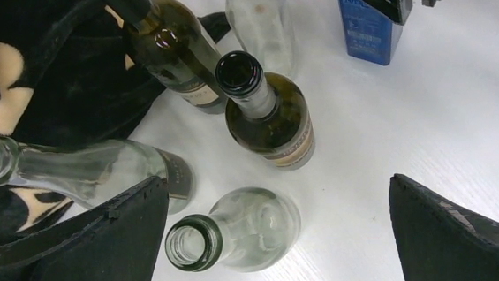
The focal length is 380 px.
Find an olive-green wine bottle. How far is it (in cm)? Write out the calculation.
Position in the image: (268, 123)
Edge pixels: (241, 145), (285, 78)
Size in the image = sqrt((285 - 241)^2 + (145 - 78)^2) = 80 px
Physical size: about 6.9 cm
Distance from the camera = focal length * physical size / size in the image = 380 * 6.9 / 80 = 32.8 cm
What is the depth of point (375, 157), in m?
0.497
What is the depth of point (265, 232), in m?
0.321
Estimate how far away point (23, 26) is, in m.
0.342
